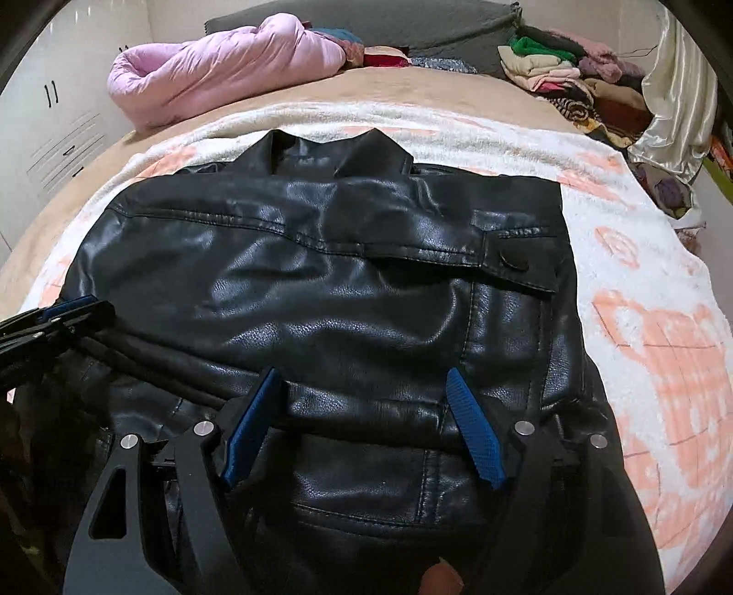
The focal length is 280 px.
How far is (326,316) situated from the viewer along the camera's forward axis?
0.130 m

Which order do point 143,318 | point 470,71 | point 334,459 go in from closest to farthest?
point 334,459 < point 143,318 < point 470,71

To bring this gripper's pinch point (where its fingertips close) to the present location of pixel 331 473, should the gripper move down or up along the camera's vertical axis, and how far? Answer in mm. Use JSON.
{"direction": "down", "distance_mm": 37}

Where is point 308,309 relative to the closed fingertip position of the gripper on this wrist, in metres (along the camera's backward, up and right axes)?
(-0.004, 0.032, -0.028)

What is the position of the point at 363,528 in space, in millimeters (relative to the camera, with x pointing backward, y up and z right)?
(-85, -92, -1)

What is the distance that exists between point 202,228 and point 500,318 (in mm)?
193

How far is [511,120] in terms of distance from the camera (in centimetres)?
46.6

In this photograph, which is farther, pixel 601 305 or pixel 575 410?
pixel 601 305

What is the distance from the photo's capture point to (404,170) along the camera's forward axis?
233 millimetres

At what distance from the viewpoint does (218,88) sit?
62.0 centimetres

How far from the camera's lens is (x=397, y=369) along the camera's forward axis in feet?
0.397

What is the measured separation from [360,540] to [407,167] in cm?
27.2

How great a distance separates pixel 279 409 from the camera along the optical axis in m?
0.114

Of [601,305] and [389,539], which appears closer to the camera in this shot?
[389,539]

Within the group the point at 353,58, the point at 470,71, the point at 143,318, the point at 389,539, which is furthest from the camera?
the point at 470,71

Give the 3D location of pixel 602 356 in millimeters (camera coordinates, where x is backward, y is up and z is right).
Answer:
(-131, -37, 154)

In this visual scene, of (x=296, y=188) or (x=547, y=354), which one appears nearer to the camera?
(x=547, y=354)

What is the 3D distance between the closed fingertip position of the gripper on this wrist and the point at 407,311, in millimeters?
37

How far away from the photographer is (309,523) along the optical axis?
8.6cm

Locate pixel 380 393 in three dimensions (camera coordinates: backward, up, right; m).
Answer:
(-0.117, -0.040, 0.007)

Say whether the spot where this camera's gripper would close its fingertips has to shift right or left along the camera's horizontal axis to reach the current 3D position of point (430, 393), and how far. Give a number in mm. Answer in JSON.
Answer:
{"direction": "right", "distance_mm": 28}

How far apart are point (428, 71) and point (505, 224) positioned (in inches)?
54.33

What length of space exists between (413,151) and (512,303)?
24.8cm

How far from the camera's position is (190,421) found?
4.35 inches

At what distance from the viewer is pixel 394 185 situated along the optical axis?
0.582 ft

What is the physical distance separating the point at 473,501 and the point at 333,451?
0.215 feet
